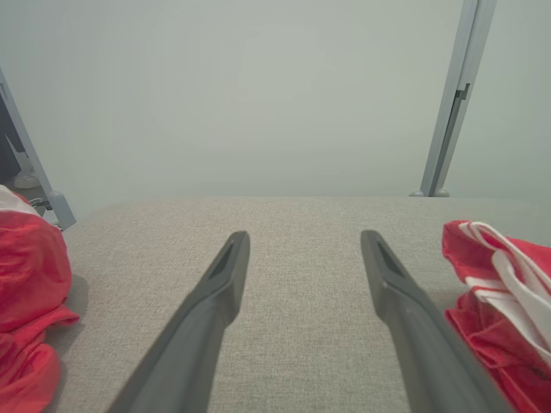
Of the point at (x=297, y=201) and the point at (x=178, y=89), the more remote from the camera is the point at (x=178, y=89).
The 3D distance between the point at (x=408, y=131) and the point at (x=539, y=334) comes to 59.3 cm.
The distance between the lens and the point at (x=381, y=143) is 65.5 cm.
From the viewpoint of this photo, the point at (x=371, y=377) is 17.3 cm away.
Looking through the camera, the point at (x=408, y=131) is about 63.5 cm away.
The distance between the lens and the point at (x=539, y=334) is 12.4 cm.
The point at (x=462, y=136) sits 63.6 cm from the camera.
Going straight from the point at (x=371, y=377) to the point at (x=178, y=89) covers 65.5 cm.
